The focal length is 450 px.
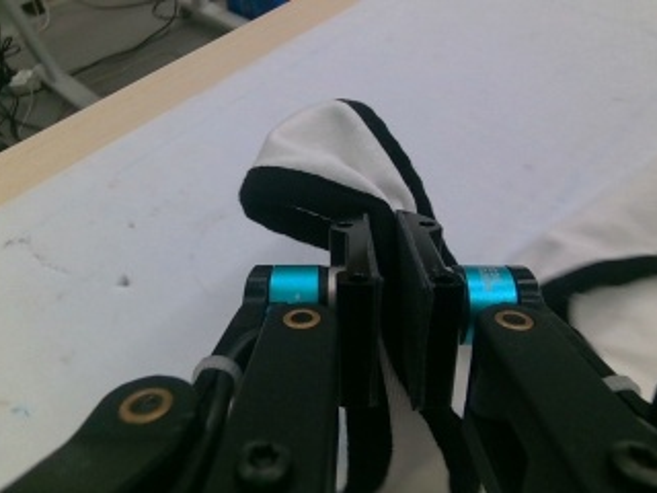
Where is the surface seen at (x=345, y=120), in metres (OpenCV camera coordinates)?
(0.006, -0.042, 0.147)

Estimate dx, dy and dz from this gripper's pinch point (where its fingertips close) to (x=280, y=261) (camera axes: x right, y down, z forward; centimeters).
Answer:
(-3.4, -0.1, 8.2)

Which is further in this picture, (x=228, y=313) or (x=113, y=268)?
(x=113, y=268)

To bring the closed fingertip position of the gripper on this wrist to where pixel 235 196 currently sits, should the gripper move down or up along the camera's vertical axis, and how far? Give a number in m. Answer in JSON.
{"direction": "up", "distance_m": 0.032}

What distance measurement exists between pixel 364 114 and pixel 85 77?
1.714m

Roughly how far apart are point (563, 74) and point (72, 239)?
0.927 ft

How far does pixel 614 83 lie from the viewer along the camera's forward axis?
0.250 m

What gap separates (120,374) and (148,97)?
0.190m

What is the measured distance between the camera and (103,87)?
4.905ft

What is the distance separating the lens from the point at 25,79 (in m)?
1.490

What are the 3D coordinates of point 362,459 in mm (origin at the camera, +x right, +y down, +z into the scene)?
(9, 55, 116)

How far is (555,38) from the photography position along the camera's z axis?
0.932 ft

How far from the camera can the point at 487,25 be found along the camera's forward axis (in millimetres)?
300

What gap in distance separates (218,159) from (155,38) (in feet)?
5.589

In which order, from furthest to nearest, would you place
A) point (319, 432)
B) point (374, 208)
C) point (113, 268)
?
point (113, 268), point (374, 208), point (319, 432)

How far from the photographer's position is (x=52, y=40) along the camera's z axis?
5.662ft

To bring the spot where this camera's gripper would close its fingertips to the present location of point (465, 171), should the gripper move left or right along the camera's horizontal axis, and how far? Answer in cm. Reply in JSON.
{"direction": "right", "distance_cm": 5.4}

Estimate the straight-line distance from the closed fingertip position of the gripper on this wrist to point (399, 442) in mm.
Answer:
63

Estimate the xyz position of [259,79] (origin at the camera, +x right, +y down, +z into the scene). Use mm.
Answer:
(-43, -105, 281)

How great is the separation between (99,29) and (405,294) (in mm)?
2064

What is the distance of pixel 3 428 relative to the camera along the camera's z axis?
0.164 metres

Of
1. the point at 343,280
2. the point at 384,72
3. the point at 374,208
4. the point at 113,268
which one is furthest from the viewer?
the point at 384,72

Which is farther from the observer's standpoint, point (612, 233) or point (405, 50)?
point (405, 50)

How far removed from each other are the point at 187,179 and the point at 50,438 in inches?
5.06

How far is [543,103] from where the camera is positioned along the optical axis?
24.4 cm

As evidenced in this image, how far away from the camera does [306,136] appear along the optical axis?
0.462 ft

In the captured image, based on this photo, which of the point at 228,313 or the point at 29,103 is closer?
the point at 228,313
